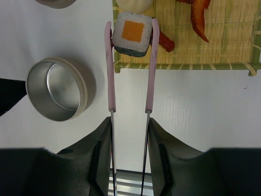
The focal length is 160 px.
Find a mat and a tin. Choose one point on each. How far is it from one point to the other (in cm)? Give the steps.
Mat: at (228, 41), depth ≈ 22.6 cm
Tin: at (87, 82), depth ≈ 28.4 cm
Offset in the image plane ≈ 22.3 cm
Depth offset = 28.4 − 22.6 = 5.8 cm
Distance = √(offset in the image plane² + depth offset²) = √(22.3² + 5.8²) = 23.0 cm
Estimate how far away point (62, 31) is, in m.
0.291
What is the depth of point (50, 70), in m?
0.305
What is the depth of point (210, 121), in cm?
27.7
